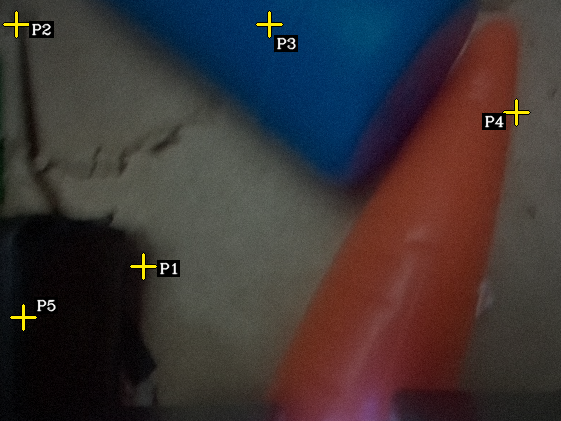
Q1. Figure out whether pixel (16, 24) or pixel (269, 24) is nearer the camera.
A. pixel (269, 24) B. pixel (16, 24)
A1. A

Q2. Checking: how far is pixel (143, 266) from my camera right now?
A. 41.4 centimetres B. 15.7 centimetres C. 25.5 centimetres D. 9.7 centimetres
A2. D

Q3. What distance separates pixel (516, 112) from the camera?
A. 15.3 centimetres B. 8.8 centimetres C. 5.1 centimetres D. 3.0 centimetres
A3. B

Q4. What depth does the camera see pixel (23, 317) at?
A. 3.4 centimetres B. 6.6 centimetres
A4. B

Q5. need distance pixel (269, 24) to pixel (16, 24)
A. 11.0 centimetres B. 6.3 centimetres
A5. B

